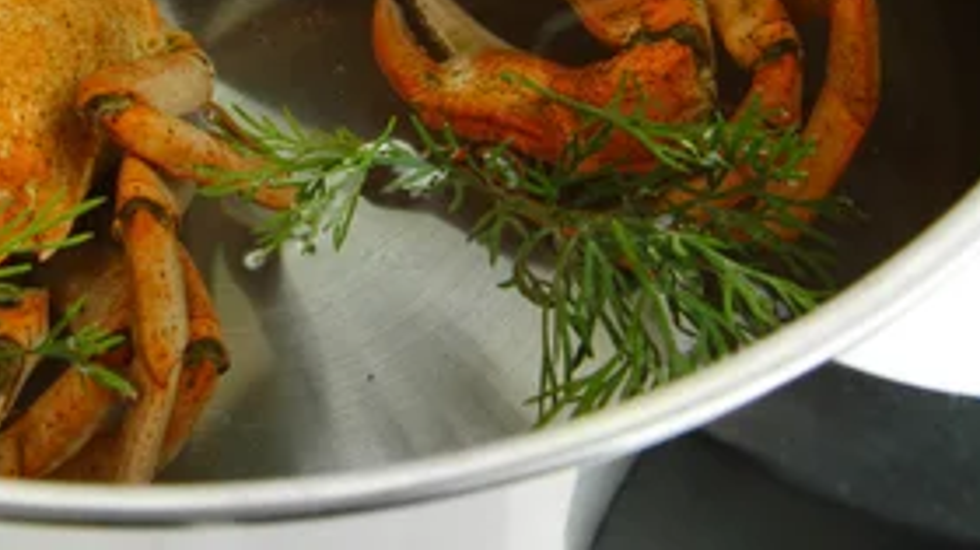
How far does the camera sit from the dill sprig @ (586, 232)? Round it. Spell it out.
forty-two centimetres

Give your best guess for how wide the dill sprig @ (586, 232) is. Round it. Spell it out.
four centimetres

